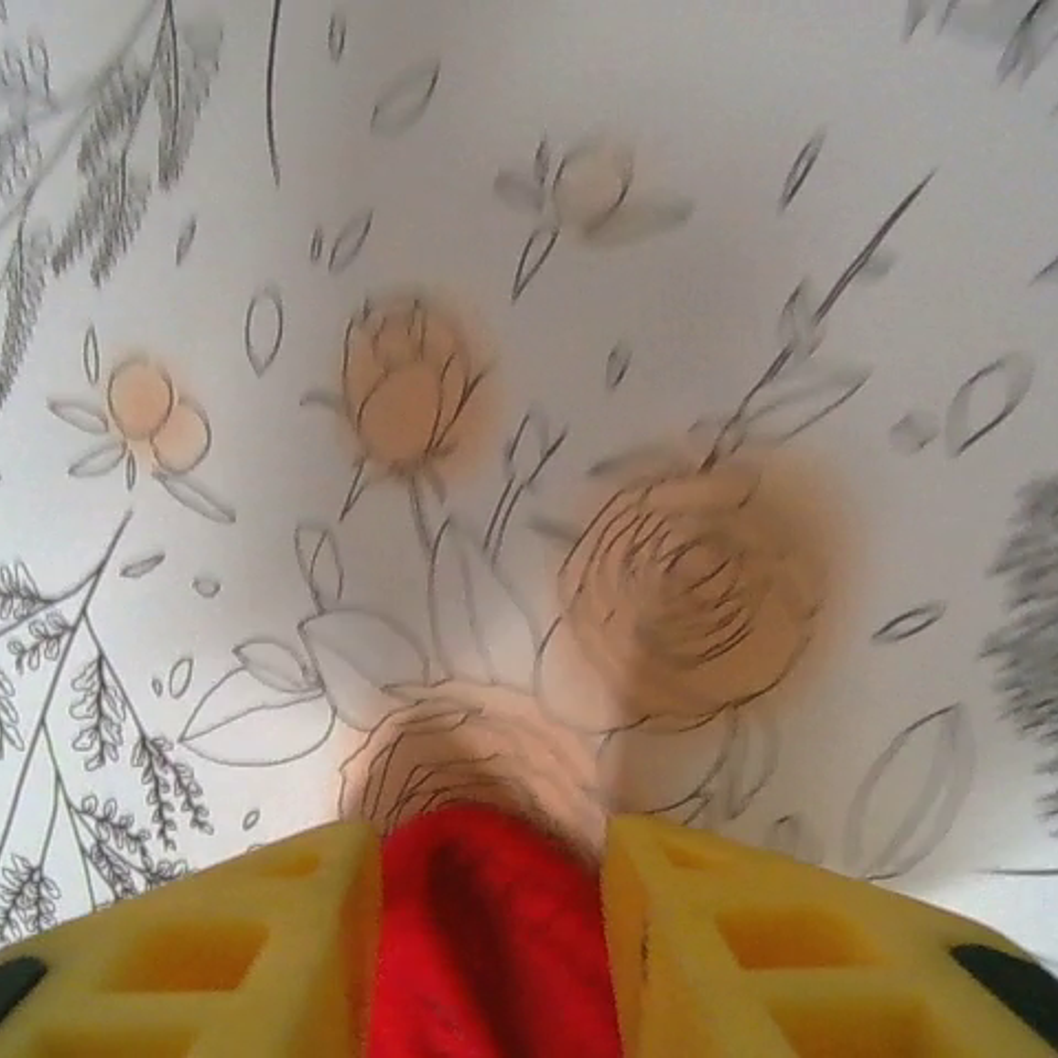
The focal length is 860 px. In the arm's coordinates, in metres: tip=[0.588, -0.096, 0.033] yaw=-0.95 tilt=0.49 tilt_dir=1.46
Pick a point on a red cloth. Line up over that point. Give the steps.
Red cloth: at (492, 957)
Going straight down, the gripper lands at: (522, 817)
Gap right in the picture ≈ -0.003 m
Gap up in the picture ≈ -0.016 m
Picture right, in the arm's axes = (cos(yaw), sin(yaw)) = (cos(-0.95), sin(-0.95)) = (0.582, -0.813)
Picture up, in the arm's axes = (-sin(yaw), cos(yaw)) = (0.813, 0.582)
Move = gap right × picture right + gap up × picture up = -0.003 × (0.582, -0.813) + (-0.016) × (0.813, 0.582) = (-0.015, -0.007) m
Target = tip + move = (0.588, -0.096) + (-0.015, -0.007) = (0.573, -0.103) m
Length of the move = √((-0.015)² + (-0.007)²) = 0.017 m
Lined up before the move (within 0.02 m)? 0.017 < 0.02, so yes
